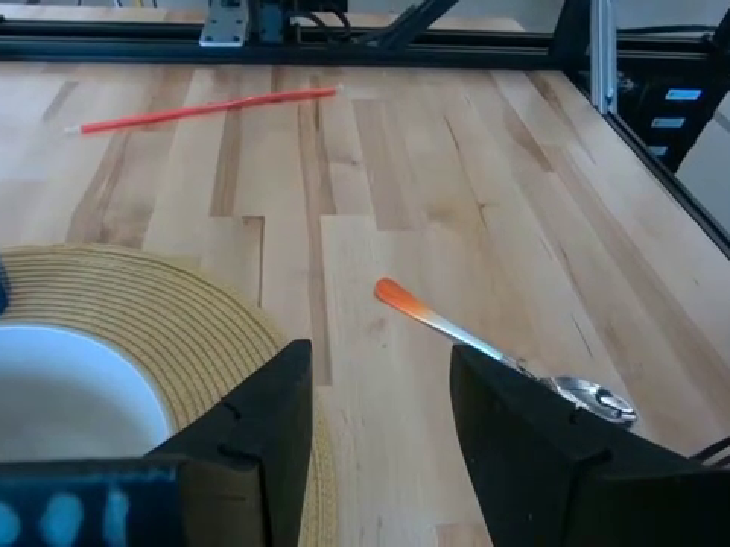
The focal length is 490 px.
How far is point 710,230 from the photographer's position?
0.420m

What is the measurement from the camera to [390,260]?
0.365 meters

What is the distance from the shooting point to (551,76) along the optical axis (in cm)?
61.6

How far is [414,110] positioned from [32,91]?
39.9 centimetres

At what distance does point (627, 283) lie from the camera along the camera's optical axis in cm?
36.9

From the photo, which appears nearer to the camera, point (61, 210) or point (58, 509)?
point (58, 509)

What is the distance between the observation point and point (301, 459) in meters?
0.087

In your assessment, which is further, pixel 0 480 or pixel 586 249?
pixel 586 249

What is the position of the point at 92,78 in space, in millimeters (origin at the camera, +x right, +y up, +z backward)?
(-298, 214, -522)

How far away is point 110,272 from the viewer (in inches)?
12.94

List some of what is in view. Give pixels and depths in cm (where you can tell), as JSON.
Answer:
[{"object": "orange handle", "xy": [507, 357]}, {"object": "red straw", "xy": [210, 110], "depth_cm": 49.1}]

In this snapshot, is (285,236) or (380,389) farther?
(285,236)

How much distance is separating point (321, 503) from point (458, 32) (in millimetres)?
604

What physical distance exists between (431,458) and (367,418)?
0.131 ft

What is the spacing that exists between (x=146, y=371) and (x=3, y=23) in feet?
1.801

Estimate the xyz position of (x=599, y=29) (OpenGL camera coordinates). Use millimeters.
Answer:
(268, 279, -573)

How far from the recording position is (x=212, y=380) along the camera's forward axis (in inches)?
11.00

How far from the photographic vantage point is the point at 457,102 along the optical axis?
0.545 metres
